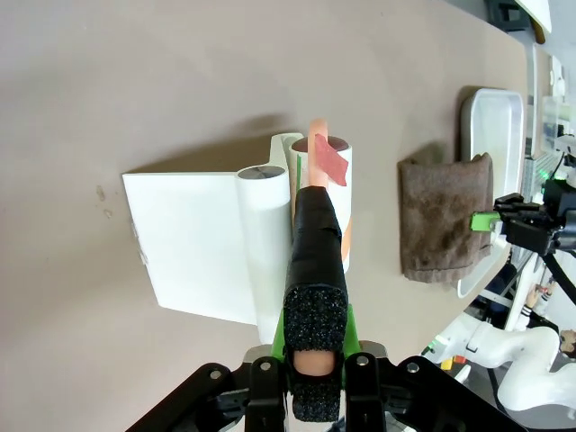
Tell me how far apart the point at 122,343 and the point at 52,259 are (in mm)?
85

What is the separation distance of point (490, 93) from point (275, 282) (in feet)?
1.542

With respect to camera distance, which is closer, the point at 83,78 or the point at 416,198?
the point at 83,78

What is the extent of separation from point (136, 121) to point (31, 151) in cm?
7.1

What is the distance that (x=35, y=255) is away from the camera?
0.161m

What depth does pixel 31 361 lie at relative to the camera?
17.0 cm

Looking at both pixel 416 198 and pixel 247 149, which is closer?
pixel 247 149

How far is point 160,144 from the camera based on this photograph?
194 mm

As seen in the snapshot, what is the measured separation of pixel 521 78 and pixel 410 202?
0.542 metres

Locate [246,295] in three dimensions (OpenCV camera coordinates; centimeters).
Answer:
(-2.9, 3.7, 19.1)

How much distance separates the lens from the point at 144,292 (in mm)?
217

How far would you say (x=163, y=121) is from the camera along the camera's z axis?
0.626ft

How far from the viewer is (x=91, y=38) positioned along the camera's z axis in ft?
0.470

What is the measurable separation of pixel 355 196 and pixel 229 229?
0.585 ft

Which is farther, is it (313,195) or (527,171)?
(527,171)

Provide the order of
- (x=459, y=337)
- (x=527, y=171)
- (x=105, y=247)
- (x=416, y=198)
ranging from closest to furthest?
(x=105, y=247), (x=416, y=198), (x=459, y=337), (x=527, y=171)

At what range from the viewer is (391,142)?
0.331 meters

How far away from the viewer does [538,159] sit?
140.6 centimetres

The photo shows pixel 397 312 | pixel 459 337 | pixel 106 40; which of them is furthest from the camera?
pixel 459 337

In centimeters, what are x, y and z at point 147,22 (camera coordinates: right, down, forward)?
(-9.3, -13.4, 16.0)

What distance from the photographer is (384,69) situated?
0.294m

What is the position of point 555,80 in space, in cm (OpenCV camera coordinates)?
(164.8, -96.7, 140.9)

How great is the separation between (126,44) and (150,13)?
1.02 inches
